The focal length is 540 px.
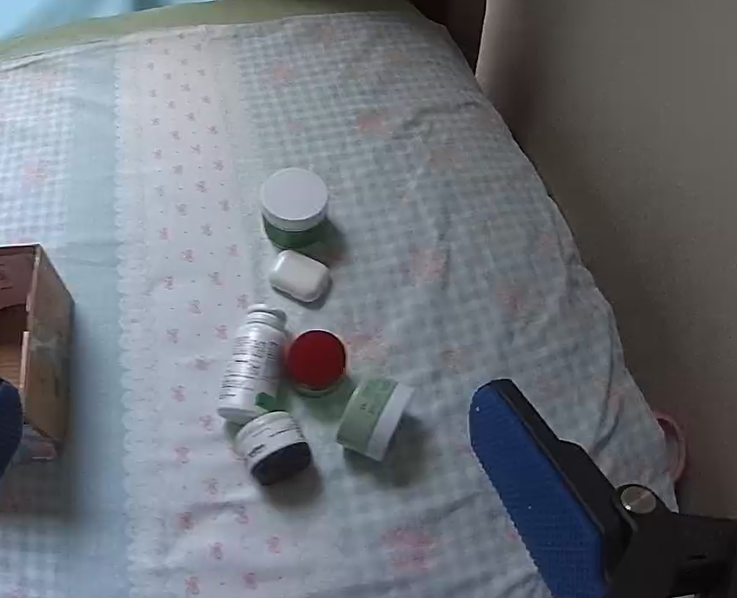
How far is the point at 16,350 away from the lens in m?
0.428

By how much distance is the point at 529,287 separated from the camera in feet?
1.734

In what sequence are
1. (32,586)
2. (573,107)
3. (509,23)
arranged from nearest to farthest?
(32,586), (573,107), (509,23)

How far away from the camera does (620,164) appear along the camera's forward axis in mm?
645

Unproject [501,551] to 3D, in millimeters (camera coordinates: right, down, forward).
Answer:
(119, 209, 401)

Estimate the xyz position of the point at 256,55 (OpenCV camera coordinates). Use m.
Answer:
(-0.141, -0.329, 0.656)

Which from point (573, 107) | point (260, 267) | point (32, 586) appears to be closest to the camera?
point (32, 586)

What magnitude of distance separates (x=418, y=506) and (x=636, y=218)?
1.522 feet

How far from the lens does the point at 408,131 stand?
2.022 ft

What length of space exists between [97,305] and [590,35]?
694 millimetres

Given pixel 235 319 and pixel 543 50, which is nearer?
pixel 235 319

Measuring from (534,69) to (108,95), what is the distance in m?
0.641

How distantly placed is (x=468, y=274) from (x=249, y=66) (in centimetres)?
39.4

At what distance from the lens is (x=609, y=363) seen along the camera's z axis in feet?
1.636

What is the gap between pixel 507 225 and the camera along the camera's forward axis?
56.5 centimetres

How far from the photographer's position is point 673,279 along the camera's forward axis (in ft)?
1.940

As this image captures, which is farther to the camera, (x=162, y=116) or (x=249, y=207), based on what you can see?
(x=162, y=116)

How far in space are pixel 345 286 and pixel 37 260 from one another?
28.0 centimetres

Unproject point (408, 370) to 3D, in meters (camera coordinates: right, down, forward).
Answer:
(0.036, 0.063, 0.474)

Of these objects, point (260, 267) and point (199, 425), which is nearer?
point (199, 425)

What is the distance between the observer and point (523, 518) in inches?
3.86

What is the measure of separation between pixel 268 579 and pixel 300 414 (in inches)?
5.65

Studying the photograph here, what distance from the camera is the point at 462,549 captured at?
39.9 cm
